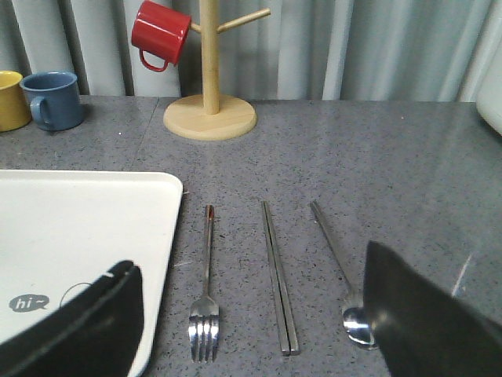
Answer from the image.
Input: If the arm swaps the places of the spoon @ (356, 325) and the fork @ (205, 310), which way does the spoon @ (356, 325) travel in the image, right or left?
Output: left
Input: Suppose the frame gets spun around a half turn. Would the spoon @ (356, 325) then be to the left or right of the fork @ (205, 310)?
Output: left
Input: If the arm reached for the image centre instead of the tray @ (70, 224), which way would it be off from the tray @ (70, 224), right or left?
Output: right
